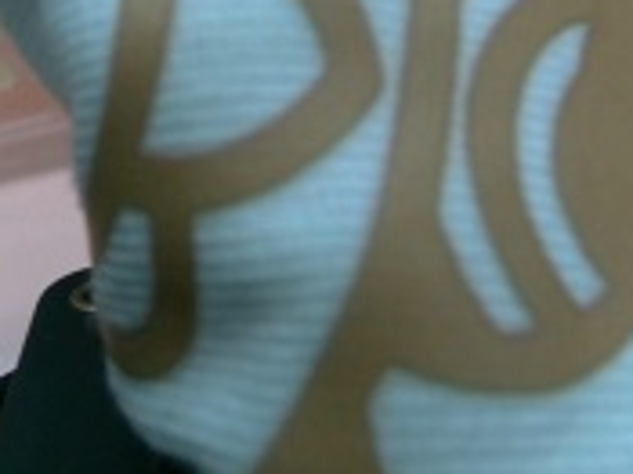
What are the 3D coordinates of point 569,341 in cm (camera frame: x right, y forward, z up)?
(1.7, 5.2, -0.7)

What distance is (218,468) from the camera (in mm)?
58

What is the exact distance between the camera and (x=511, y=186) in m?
0.053

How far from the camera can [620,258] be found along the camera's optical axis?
0.054 metres

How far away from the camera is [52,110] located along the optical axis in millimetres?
253

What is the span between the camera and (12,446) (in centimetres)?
6.6

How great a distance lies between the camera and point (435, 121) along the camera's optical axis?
5.2 cm

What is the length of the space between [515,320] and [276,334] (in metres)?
0.016

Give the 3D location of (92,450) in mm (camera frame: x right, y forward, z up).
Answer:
(-18, 66, -17)

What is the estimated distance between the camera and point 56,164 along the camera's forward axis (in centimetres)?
24.7

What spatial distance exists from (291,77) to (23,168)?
0.699 feet

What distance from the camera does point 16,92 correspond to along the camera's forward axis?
243 mm

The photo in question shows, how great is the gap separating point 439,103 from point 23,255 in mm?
203

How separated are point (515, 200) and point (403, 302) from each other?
1.0 centimetres

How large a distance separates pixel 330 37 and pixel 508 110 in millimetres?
13

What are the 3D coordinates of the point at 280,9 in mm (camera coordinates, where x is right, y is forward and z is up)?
(-2, 52, 15)

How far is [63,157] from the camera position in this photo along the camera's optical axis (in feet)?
0.815
